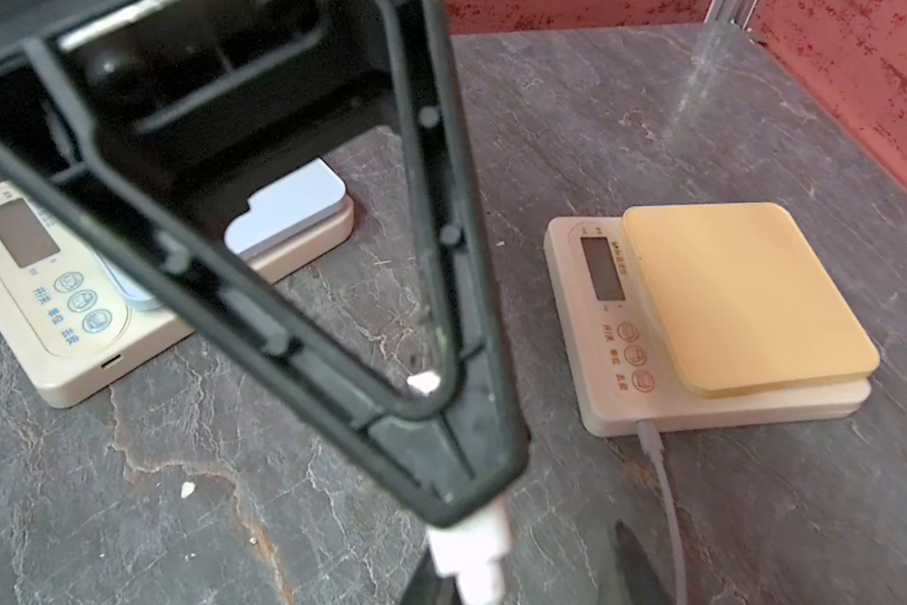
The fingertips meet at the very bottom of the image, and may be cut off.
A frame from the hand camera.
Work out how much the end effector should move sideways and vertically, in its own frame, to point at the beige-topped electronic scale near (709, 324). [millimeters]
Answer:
104 millimeters to the right, then 112 millimeters down
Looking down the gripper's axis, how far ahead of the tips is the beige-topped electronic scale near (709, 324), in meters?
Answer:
0.222 meters
